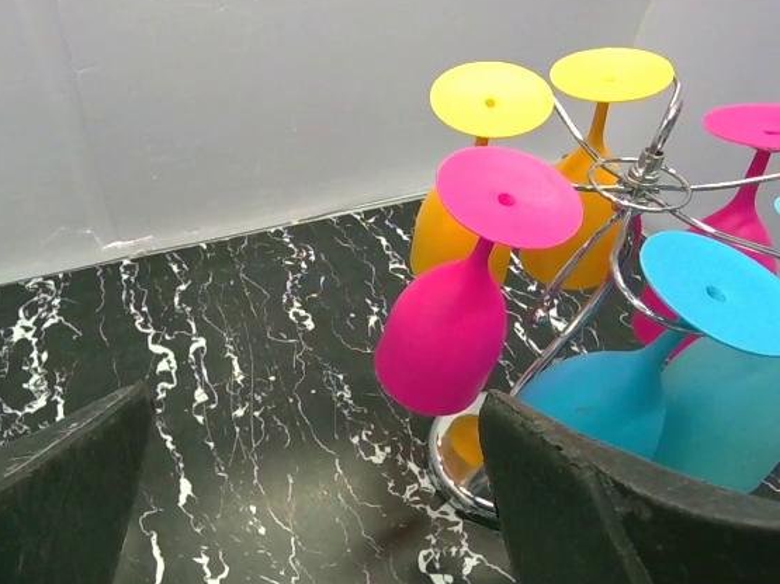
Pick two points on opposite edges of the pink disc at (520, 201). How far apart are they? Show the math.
True span ≈ 7.3 cm
Edges: (440, 170), (580, 225)
Span in pixels = √((580 − 440)² + (225 − 170)²) = 150 px
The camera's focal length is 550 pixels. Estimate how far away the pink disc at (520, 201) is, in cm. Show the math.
Distance from the camera = focal length × true span ÷ span in pixels = 550 × 7.3 ÷ 150 = 26.8 cm
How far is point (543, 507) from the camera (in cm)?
10.6
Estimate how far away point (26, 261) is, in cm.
71.3
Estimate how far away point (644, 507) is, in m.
0.073
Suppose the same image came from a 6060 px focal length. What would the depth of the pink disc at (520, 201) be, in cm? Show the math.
Distance from the camera = focal length × true span ÷ span in pixels = 6060 × 7.3 ÷ 150 = 294.9 cm
